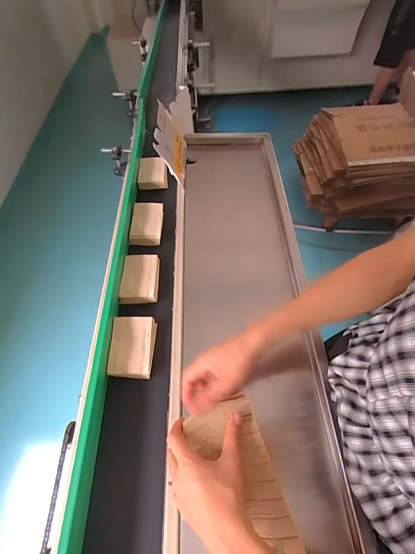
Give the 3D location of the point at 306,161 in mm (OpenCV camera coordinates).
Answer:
(612, -715, 1807)

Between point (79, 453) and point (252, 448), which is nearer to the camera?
point (252, 448)

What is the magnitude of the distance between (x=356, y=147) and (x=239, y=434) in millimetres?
1654

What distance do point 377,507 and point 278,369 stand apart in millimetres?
282

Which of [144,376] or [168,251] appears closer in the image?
[144,376]

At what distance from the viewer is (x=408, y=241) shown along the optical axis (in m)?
0.347

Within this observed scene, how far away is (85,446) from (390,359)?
44.4 centimetres

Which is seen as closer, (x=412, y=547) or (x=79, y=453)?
(x=412, y=547)

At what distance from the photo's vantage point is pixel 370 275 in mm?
379

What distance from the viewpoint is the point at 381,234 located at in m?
1.800

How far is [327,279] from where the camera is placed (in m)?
0.399

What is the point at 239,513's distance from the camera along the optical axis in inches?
11.43

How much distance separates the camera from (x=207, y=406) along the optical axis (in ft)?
1.307

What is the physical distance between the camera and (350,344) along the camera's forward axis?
41.9cm

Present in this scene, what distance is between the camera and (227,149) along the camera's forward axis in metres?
0.909

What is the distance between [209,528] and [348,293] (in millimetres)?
318

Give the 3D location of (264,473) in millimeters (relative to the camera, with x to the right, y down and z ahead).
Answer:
(71, 247, 361)

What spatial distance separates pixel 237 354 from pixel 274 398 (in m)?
0.412

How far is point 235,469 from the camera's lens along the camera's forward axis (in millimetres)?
328

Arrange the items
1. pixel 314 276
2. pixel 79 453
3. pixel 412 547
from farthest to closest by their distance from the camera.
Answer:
pixel 314 276, pixel 79 453, pixel 412 547

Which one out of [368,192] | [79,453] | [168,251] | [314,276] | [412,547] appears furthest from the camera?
[314,276]

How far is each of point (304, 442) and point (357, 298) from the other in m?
0.293

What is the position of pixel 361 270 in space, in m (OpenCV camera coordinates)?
(0.202, -0.008, 0.381)
